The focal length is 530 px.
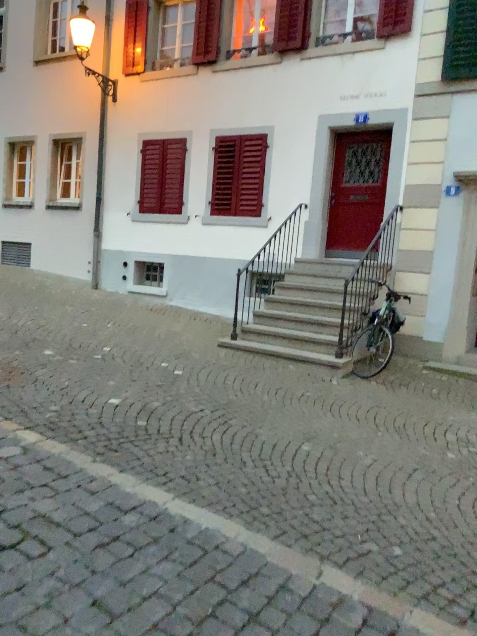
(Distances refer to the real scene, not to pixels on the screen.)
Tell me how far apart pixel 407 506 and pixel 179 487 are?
142 cm

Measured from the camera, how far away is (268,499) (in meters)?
3.12

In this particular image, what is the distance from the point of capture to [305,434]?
14.1 feet

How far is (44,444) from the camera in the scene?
132 inches

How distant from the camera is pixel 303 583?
7.68ft

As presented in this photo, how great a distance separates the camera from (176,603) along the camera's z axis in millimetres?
2043

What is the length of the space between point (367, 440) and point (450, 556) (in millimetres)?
1614

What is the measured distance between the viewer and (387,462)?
13.0 ft

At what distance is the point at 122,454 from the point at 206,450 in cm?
61

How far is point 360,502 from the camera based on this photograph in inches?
128

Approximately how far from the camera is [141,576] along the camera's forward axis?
7.17 feet

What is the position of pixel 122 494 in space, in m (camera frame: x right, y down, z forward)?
(-0.63, 1.00, 2.88)

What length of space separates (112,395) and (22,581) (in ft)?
8.48

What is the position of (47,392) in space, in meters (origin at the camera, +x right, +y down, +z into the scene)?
(-1.58, 0.68, 4.38)

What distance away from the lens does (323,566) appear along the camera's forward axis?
2.52m

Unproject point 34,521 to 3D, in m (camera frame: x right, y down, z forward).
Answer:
(-0.94, 0.98, 2.45)
